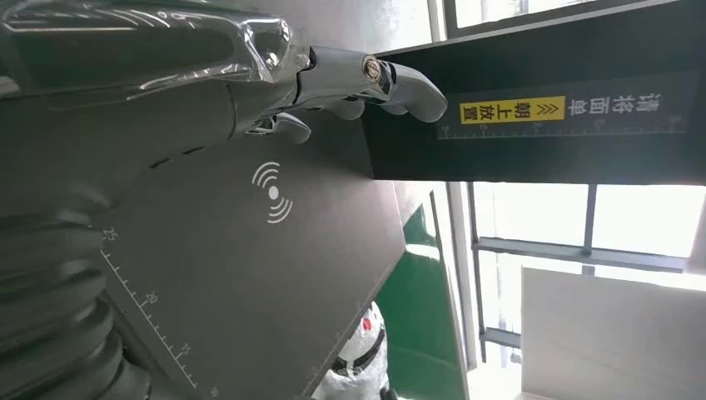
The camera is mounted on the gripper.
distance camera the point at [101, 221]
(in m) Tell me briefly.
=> Looking through the camera, the point at [101, 221] is about 0.195 m away.
